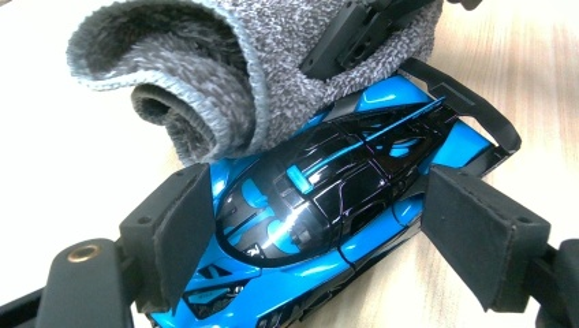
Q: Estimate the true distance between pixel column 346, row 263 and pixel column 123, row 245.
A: About 64 mm
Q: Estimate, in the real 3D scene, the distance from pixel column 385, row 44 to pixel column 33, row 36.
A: About 231 mm
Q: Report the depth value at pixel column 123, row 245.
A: About 63 mm
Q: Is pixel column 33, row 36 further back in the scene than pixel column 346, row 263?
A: Yes
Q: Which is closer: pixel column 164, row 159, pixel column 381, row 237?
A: Pixel column 381, row 237
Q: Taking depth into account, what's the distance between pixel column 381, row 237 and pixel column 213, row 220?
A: About 57 mm
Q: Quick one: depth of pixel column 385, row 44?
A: About 130 mm
